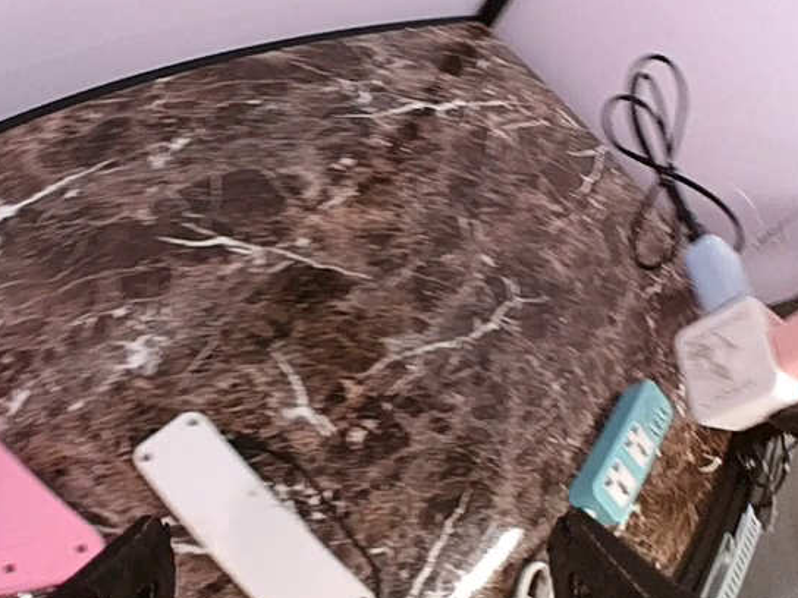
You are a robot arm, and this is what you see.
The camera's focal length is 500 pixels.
Input: How far away along the pointing direction is the pink plug at pixel (795, 337) from the gripper fingertips?
(a) 36.2 centimetres (b) 18.1 centimetres (c) 9.0 centimetres (d) 4.5 centimetres
Output: (c)
Input: How far away along the pointing direction is the light blue plug at pixel (609, 482) from the gripper fingertips?
(a) 4.6 centimetres (b) 20.3 centimetres (c) 9.7 centimetres
Output: (b)
Input: Is the gripper to the left of the light blue plug at pixel (609, 482) in the image?
(a) Yes (b) No
Output: (a)
Input: In which lateral direction, left or right, does the pink plug at pixel (795, 337) sit relative to the gripper?
(a) right (b) left
Output: (a)
